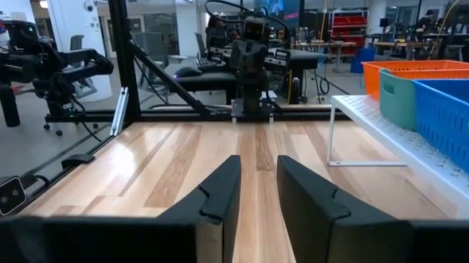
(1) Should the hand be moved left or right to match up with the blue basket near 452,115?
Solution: Right
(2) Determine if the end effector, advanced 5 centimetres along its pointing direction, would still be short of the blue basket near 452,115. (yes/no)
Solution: Yes
